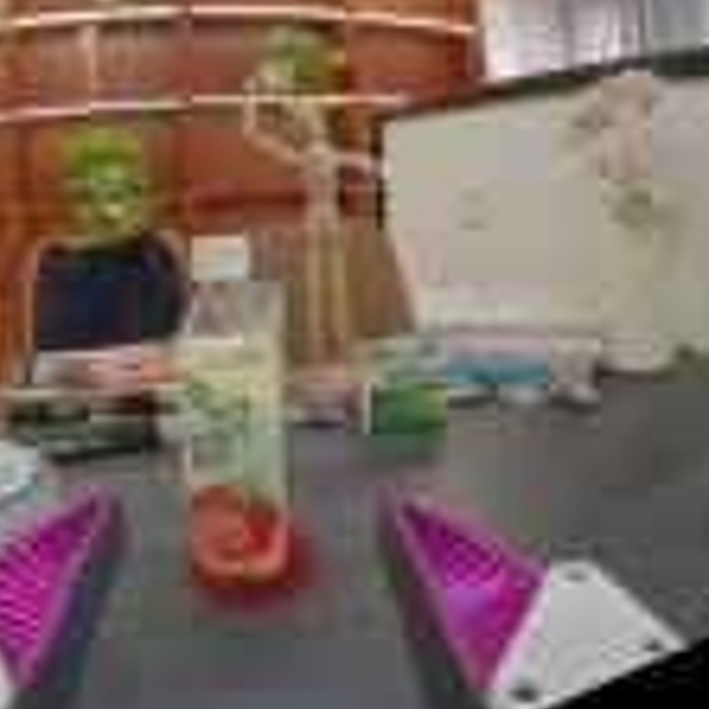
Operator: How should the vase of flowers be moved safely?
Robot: Hold it firmly around the body and keep it upright, taking care not to crush the flowers.
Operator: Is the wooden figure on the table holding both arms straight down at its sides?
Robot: No, one of its arms is raised up and the other is held out to the side.
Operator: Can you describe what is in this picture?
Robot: A gripper with purple ribbed fingers faces a drink bottle on a dark grey table, with a wooden figure, a green and white box, a vase of flowers and other items behind it, and reddish-brown shelves with plants in the background.
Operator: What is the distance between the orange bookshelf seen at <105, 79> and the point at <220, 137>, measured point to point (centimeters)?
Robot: 60.4 centimeters.
